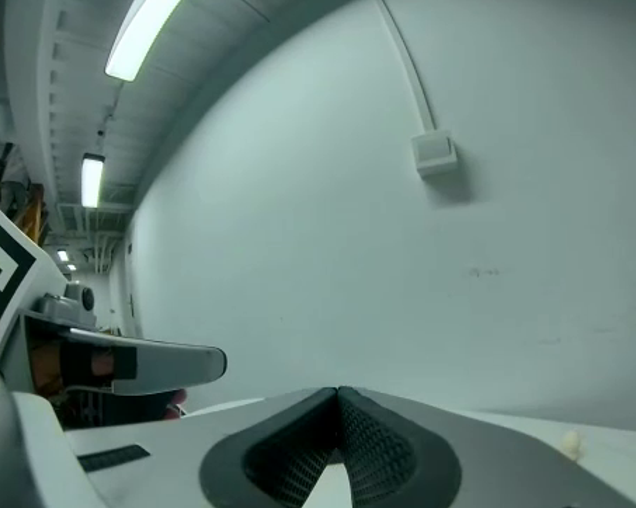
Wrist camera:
- the spot at [186, 230] or the spot at [280, 131] farther away: The spot at [186, 230]
- the spot at [332, 355] or the spot at [427, 176] farther away: The spot at [332, 355]
- the spot at [513, 420] or the spot at [263, 124] farther away: The spot at [263, 124]
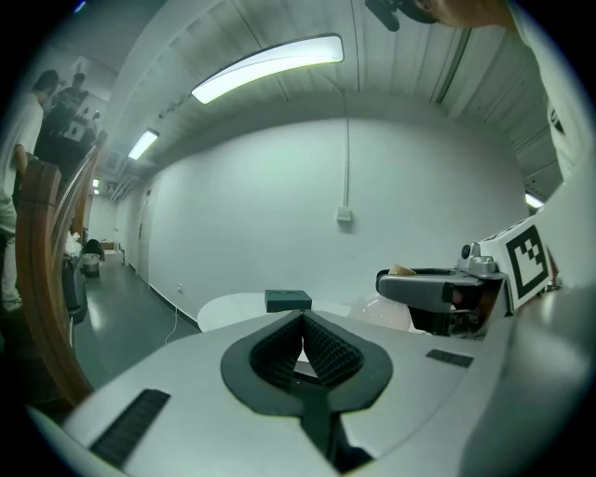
- the spot at [243, 288] or the spot at [409, 205] farther away: The spot at [243, 288]
- the spot at [184, 299] or the spot at [222, 236] farther away: The spot at [184, 299]
- the spot at [170, 265] or the spot at [289, 176] farther away: The spot at [170, 265]
